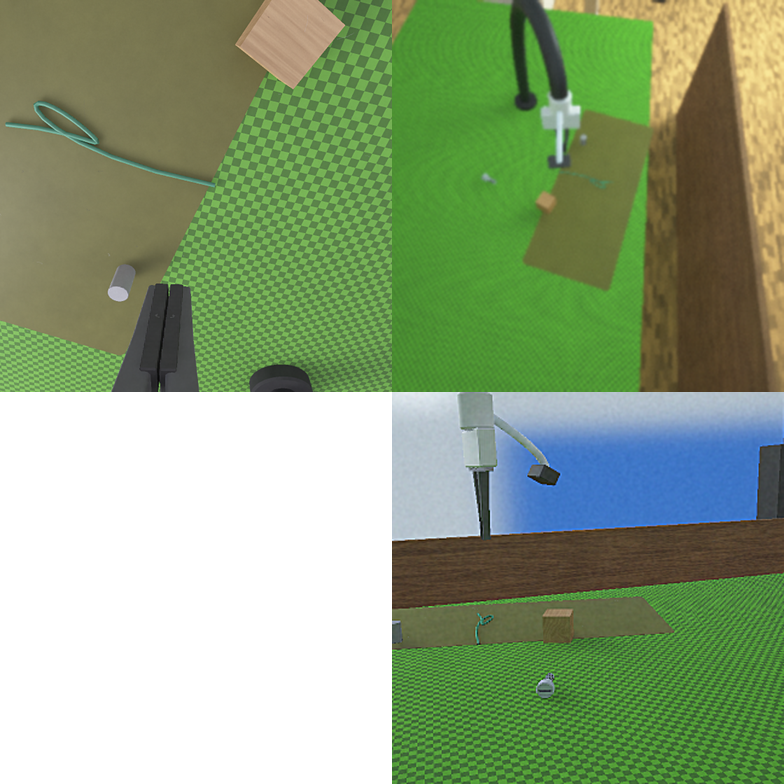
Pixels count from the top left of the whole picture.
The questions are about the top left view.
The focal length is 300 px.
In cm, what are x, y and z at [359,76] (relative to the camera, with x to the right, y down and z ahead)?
(13.5, -9.9, 24.7)

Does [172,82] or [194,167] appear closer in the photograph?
[172,82]

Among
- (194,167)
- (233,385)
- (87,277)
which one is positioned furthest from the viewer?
(233,385)

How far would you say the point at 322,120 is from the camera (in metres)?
0.265

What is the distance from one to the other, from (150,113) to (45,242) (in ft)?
0.652

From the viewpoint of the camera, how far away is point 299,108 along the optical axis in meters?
0.261

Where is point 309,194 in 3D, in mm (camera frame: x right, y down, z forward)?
(114, -1, 301)

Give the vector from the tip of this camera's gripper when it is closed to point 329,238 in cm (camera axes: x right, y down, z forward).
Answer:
(15.6, 0.3, 19.6)

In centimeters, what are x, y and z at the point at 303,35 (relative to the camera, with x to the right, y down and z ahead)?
(7.0, -10.4, 19.3)

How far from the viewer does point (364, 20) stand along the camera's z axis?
0.228 metres

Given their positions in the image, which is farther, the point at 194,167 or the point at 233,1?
the point at 194,167

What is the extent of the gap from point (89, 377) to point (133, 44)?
481 millimetres

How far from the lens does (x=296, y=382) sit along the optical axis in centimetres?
41.6

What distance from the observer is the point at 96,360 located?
44.6 cm

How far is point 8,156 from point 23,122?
0.138 feet

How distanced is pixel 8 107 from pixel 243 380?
0.473m

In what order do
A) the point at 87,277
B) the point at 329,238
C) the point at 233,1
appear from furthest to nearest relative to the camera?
the point at 87,277, the point at 329,238, the point at 233,1

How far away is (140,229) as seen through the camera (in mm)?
329

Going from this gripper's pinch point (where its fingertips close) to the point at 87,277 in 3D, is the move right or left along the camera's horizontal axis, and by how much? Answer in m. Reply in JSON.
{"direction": "left", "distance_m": 0.122}

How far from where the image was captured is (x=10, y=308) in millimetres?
399

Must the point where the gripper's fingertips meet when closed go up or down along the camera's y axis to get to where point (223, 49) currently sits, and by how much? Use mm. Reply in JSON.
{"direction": "up", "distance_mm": 161}

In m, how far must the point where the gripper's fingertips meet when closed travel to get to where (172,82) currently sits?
0.189

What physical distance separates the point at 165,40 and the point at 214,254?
0.223 m

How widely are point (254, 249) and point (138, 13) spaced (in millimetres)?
253

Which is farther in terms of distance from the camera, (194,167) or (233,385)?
(233,385)

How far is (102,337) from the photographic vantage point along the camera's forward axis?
0.419 meters

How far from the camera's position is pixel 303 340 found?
1.330 ft
